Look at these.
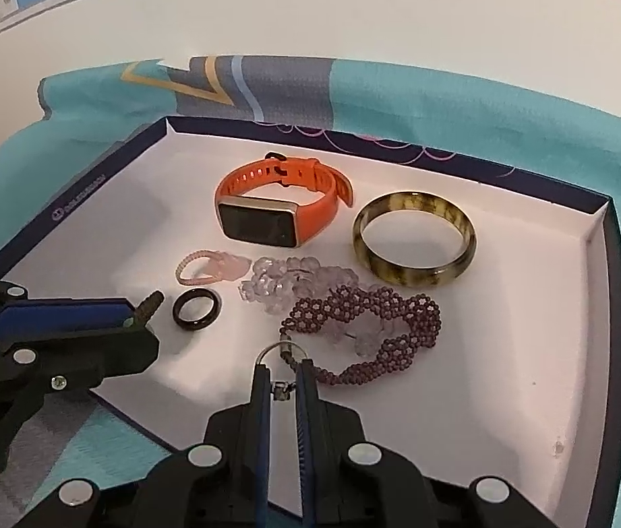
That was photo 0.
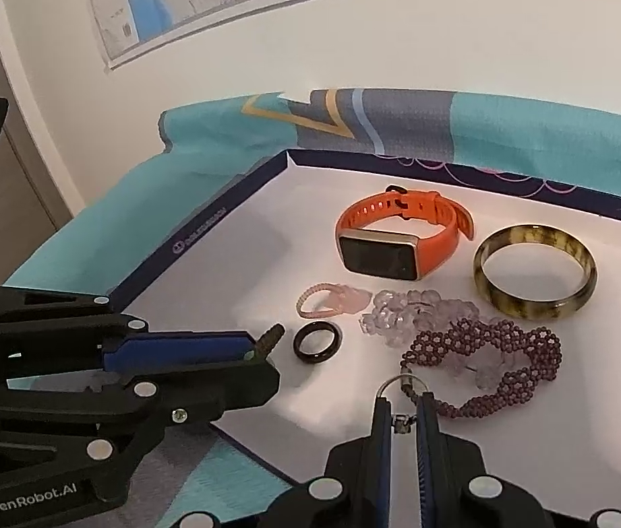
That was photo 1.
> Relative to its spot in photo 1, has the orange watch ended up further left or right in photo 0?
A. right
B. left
B
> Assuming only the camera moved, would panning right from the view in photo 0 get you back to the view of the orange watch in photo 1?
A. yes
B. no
B
